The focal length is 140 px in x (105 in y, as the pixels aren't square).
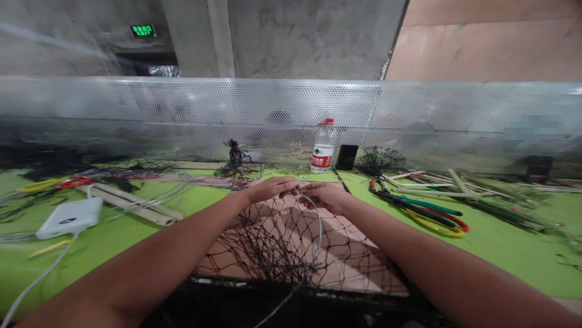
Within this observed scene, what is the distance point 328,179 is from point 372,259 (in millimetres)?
390

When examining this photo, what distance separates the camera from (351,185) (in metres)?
0.569

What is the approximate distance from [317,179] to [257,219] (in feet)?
1.187

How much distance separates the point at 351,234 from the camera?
1.058ft

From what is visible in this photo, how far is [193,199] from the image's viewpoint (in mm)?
456

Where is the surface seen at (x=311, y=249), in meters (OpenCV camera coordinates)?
(0.043, 0.220, 0.281)

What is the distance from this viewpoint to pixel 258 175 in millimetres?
643

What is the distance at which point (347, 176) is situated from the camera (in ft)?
2.152

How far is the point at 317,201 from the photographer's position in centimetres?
36.7

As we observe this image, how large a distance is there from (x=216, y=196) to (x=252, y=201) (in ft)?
0.762

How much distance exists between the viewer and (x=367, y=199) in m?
0.480

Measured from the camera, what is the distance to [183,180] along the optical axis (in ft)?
1.960

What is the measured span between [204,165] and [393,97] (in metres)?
1.797

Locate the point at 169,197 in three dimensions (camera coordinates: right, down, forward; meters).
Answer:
(-0.380, 0.137, 0.451)

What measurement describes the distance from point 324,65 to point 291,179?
7.719ft

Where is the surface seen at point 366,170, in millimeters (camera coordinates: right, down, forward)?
(361, 34, 674)

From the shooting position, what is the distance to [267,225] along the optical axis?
34.7 cm

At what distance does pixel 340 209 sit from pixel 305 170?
1.464ft
